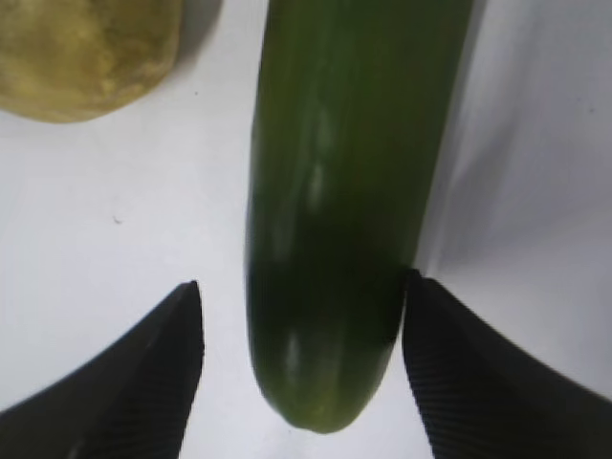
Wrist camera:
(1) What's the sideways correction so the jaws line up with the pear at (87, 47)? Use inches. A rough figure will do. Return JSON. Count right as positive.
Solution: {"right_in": -2}
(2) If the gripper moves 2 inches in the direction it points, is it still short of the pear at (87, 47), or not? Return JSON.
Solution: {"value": false}
